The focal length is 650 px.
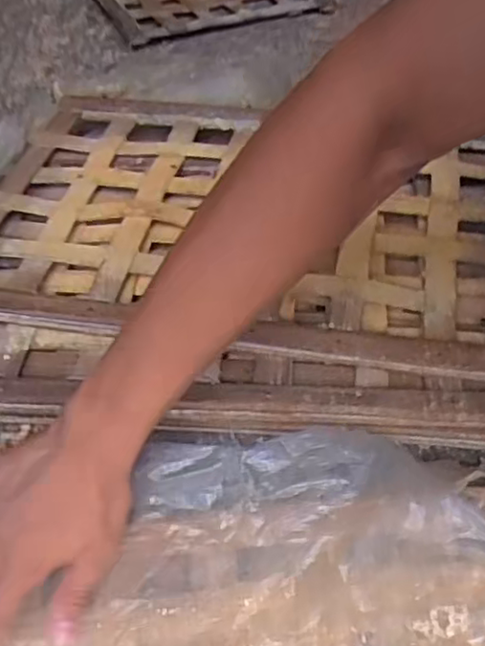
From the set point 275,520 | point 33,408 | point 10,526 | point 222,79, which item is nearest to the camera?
point 10,526

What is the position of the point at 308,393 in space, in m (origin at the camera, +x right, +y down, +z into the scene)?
(0.051, 0.055, 0.500)

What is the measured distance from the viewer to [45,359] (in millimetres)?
545

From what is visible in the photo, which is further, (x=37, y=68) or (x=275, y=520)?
(x=37, y=68)

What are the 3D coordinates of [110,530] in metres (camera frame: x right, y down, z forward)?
(-0.080, 0.127, 0.393)

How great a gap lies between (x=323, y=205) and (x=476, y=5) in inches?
3.98

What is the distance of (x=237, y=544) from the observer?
1.403ft

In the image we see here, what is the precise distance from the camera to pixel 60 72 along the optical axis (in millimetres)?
936

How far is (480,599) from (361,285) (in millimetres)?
266

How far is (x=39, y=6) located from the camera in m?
1.09

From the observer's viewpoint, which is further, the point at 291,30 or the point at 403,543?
the point at 291,30

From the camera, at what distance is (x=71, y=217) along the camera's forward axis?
0.63 meters

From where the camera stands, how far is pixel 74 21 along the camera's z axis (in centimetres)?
101.1

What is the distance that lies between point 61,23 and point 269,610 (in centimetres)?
92.2

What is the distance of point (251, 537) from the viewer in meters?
0.43

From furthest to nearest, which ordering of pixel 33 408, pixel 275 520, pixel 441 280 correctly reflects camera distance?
1. pixel 441 280
2. pixel 33 408
3. pixel 275 520

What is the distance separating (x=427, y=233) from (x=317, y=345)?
186mm

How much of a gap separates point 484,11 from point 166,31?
812mm

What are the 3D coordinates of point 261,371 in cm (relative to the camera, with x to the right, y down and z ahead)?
(1.6, 4.0, 51.8)

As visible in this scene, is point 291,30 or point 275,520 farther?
point 291,30

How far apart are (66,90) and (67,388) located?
0.45 meters

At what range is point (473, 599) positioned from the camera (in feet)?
1.30

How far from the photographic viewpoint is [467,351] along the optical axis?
0.50m
